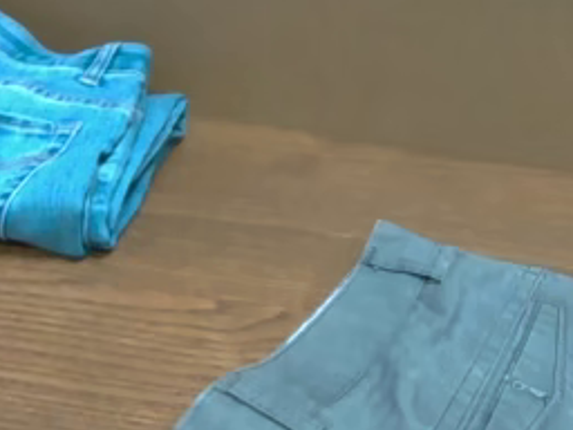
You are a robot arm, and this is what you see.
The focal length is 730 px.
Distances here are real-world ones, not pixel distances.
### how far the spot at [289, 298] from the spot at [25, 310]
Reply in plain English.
The Euclidean distance from the spot at [289, 298] to the spot at [25, 310] measures 13.8cm.

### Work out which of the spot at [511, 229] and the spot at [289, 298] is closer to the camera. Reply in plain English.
Comparing the spot at [511, 229] and the spot at [289, 298], the smaller distance from the camera belongs to the spot at [289, 298].

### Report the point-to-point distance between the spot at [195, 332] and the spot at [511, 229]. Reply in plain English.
The estimated distance from the spot at [511, 229] to the spot at [195, 332] is 24.7cm.

